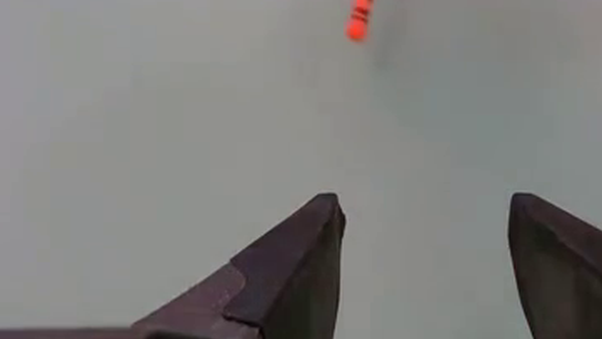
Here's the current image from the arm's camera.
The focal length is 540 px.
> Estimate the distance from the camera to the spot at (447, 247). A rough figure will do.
8 inches
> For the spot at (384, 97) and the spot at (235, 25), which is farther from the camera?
the spot at (235, 25)
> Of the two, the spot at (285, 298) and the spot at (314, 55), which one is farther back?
the spot at (314, 55)
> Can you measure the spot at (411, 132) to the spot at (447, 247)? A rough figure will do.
2 inches
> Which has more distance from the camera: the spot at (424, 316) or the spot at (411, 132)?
the spot at (411, 132)
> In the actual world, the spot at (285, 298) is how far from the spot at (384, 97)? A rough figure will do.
8 inches
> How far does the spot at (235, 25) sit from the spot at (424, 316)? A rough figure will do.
8 inches
